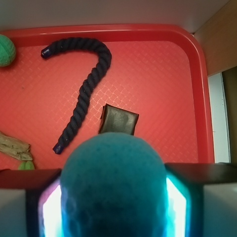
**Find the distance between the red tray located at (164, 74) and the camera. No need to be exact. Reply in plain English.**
Measured from the camera, the red tray located at (164, 74) is 10 inches away.

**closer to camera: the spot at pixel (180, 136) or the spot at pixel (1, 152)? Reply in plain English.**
Depth-wise, of the spot at pixel (180, 136) and the spot at pixel (1, 152), the nearer is the spot at pixel (1, 152).

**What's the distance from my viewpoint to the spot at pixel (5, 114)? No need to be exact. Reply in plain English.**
The spot at pixel (5, 114) is at a depth of 8 inches.

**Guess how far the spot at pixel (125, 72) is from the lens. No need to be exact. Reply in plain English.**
The distance from the camera to the spot at pixel (125, 72) is 9 inches.

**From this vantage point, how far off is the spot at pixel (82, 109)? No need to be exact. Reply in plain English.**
From where the picture was taken, the spot at pixel (82, 109) is about 8 inches away.

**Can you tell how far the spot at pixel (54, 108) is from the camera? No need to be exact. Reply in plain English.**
The camera is separated from the spot at pixel (54, 108) by 8 inches.

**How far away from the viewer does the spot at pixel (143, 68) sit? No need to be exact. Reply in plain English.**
The spot at pixel (143, 68) lies at roughly 9 inches from the camera.

